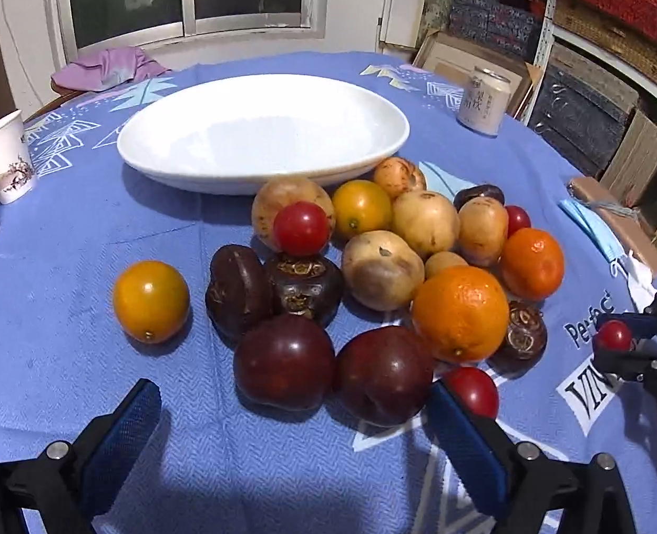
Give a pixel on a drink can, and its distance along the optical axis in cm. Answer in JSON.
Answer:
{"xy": [480, 100], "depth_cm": 35.7}

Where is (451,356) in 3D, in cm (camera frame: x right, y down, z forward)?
(5.5, 3.8, 13.1)

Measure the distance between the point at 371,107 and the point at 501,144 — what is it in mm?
207

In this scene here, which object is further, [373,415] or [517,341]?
[517,341]

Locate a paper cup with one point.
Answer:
(4, 156)

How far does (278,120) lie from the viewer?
0.31 meters

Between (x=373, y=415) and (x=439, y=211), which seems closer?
(x=373, y=415)

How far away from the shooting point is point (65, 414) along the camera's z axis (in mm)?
102

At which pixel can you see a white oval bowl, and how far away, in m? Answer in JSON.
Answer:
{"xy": [263, 133], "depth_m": 0.283}

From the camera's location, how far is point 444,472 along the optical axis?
11.3 centimetres

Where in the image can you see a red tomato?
[614,338]

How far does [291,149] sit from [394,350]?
20.4 centimetres

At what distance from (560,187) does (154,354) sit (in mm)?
442

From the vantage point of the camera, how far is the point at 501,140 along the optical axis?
0.39 meters

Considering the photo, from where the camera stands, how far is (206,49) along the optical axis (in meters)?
1.07

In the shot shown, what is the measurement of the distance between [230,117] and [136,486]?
0.33m

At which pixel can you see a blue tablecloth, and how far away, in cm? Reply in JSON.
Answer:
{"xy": [34, 346], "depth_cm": 12.0}

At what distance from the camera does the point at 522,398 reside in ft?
0.46

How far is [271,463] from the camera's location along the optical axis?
0.11m

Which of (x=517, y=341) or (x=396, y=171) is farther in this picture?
(x=396, y=171)

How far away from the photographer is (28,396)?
0.10 m

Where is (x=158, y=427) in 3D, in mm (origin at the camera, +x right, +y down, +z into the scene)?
(-71, 68, 111)
